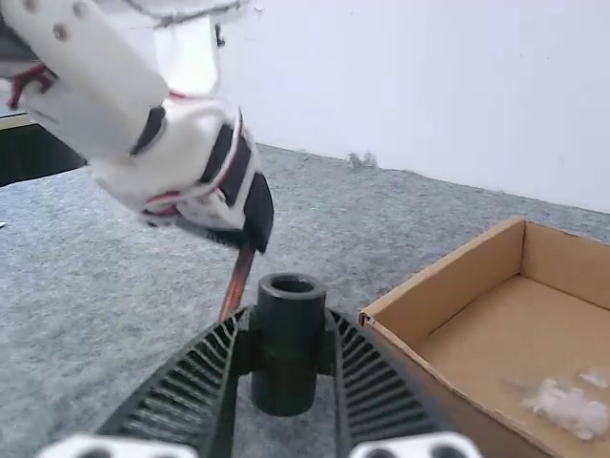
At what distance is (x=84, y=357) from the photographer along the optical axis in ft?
0.762

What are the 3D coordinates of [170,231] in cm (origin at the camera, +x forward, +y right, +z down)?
(36.7, -12.3, 0.1)

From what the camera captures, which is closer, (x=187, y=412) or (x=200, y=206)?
(x=187, y=412)

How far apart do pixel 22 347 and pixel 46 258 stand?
10.9 centimetres

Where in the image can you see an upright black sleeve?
[287, 291]

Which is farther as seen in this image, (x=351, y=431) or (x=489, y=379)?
(x=489, y=379)

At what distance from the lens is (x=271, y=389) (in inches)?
4.53

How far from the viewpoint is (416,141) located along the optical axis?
1.505 feet

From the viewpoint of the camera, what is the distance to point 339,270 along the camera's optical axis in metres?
0.303

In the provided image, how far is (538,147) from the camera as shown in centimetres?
38.4

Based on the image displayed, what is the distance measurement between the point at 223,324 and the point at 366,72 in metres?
0.418

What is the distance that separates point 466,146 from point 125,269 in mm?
329

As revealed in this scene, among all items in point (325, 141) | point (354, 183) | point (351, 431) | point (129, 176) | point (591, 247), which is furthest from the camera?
point (325, 141)

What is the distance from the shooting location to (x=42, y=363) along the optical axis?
0.749 ft

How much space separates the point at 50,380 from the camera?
0.218 meters

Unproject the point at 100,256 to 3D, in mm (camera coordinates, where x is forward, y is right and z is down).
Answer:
(331, -164, 20)

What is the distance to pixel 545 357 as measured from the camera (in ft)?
0.712

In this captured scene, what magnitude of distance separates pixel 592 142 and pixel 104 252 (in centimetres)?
40.4
